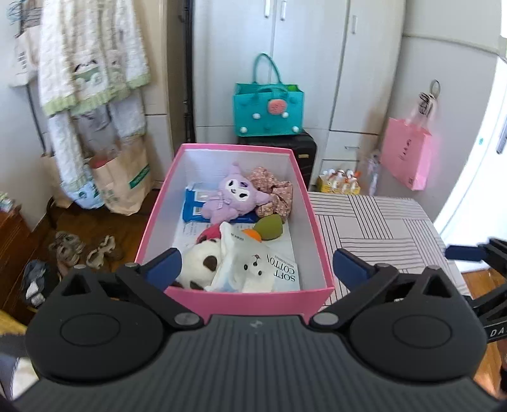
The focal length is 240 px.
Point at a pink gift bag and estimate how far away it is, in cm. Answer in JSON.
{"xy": [405, 155], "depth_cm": 92.3}
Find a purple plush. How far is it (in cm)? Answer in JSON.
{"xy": [236, 198], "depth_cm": 39.2}
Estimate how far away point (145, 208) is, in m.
1.334
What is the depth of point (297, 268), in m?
0.347
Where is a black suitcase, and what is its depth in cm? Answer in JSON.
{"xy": [303, 145], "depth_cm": 101.8}
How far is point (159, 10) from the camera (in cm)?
80.2
